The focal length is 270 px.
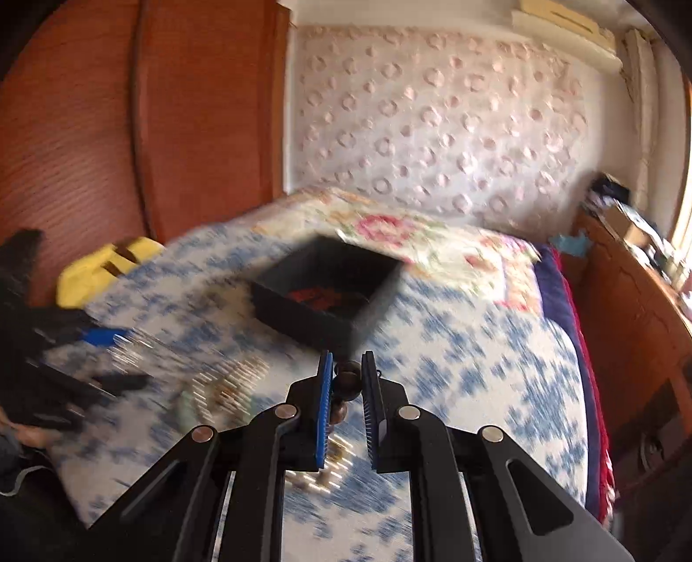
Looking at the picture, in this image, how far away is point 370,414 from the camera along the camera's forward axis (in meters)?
0.081

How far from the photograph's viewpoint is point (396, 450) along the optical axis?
6.7cm

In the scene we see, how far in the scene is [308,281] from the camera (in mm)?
352

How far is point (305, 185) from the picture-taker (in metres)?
2.340

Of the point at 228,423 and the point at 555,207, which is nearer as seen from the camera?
the point at 228,423

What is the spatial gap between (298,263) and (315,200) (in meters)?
1.101

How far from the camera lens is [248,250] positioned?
42.7cm

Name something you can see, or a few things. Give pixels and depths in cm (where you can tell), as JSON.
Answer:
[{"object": "dark wooden bead bracelet", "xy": [346, 381]}, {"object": "wooden headboard", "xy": [106, 128]}, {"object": "box", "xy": [330, 295], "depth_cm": 33.3}]

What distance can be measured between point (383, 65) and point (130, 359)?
2.227 m

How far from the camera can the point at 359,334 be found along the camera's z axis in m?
0.233

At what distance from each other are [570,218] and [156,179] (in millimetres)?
2524

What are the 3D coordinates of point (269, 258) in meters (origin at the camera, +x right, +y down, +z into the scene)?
(-0.118, -0.036, 0.408)

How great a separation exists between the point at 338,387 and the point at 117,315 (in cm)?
35.8

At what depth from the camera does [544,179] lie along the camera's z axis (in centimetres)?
148.1

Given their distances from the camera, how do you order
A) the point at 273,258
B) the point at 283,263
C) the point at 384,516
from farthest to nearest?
the point at 273,258
the point at 283,263
the point at 384,516

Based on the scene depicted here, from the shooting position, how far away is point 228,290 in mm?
337

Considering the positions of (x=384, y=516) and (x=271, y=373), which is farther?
(x=271, y=373)

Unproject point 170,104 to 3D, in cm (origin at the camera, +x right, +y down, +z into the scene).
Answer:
(-63.0, -64.6, 66.6)
